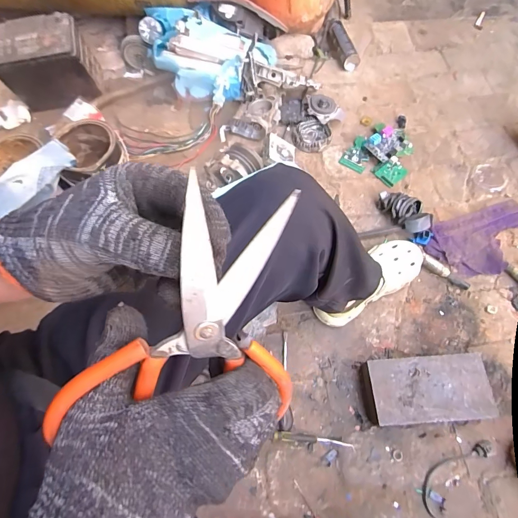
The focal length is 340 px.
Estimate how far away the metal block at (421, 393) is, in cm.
66.3
